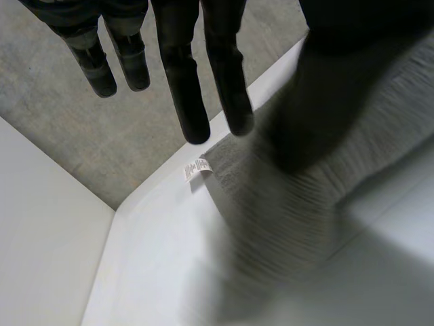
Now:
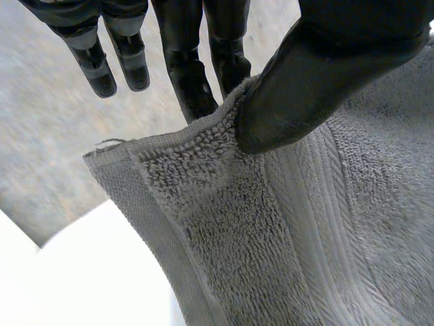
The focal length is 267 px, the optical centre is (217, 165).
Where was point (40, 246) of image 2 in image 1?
[115, 209]
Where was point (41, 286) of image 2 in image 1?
[119, 236]
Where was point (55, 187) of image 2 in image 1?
[117, 159]
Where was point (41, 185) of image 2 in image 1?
[105, 159]
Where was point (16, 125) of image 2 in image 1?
[76, 109]
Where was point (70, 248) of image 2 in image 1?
[136, 207]
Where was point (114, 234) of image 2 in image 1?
[169, 189]
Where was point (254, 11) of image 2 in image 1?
out of view
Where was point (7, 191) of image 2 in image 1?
[81, 166]
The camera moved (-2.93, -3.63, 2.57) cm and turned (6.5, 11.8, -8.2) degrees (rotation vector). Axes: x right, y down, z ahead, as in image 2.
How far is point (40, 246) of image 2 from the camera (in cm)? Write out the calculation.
Same point in image 1: (115, 209)
Lens distortion: small
With the camera's turn undone = (115, 209) rotated by (-6.5, -11.8, 8.2) degrees = (33, 226)
Parallax in y = 226 - 246 = -20 px
Pixels from centre = 226 - 165 = 61 px
Depth = (focal length * move down - pixels from centre * move ahead) / parallax = (267 * (-3.63) - 61 * 2.57) / (-20) = (-969.21 - 156.77) / (-20) = -1125.98 / (-20) = 56.3 cm
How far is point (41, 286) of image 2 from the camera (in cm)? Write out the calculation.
Same point in image 1: (119, 236)
Lens distortion: small
With the camera's turn undone = (119, 236) rotated by (-6.5, -11.8, 8.2) degrees = (32, 258)
Parallax in y = 258 - 286 = -28 px
Pixels from centre = 258 - 165 = 93 px
Depth = (focal length * move down - pixels from centre * move ahead) / parallax = (267 * (-3.63) - 93 * 2.57) / (-28) = (-969.21 - 239.01) / (-28) = -1208.22 / (-28) = 43.2 cm
